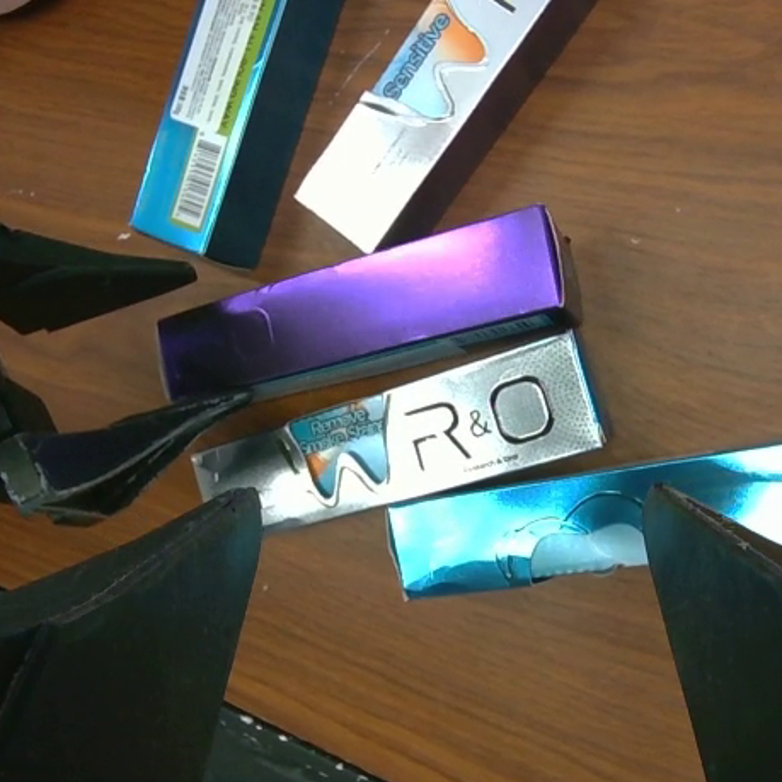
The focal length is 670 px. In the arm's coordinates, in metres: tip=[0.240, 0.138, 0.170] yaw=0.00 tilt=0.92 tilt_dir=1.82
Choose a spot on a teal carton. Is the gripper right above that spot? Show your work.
Teal carton: at (610, 501)
Where the gripper would land: (548, 466)
Offset right in the picture ~ 0.025 m
Offset up in the picture ~ -0.013 m
Picture right, in the arm's axes = (cos(yaw), sin(yaw)) = (cos(0.00), sin(0.00)) = (1.000, 0.000)
Picture up, in the arm's axes = (-sin(yaw), cos(yaw)) = (0.000, 1.000)
Move = offset right * picture right + offset up * picture up = 0.025 * (1.000, 0.000) + (-0.013) * (0.000, 1.000) = (0.025, -0.013) m
Target = tip + move = (0.240, 0.138) + (0.025, -0.013) = (0.265, 0.125) m
Distance to move = sqrt(0.025**2 + (-0.013)**2) = 0.028 m
Lined up (within 0.02 m)? 0.028 >= 0.02, so no
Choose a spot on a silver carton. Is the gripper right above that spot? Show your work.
Silver carton: at (409, 435)
Where the gripper would land: (548, 466)
Offset right in the picture ~ -0.058 m
Offset up in the picture ~ 0.011 m
Picture right, in the arm's axes = (cos(yaw), sin(yaw)) = (cos(0.00), sin(0.00)) = (1.000, 0.000)
Picture up, in the arm's axes = (-sin(yaw), cos(yaw)) = (0.000, 1.000)
Move = offset right * picture right + offset up * picture up = -0.058 * (1.000, 0.000) + 0.011 * (0.000, 1.000) = (-0.058, 0.011) m
Target = tip + move = (0.240, 0.138) + (-0.058, 0.011) = (0.182, 0.149) m
Distance to move = sqrt((-0.058)**2 + 0.011**2) = 0.059 m
Lined up (within 0.02 m)? 0.059 >= 0.02, so no
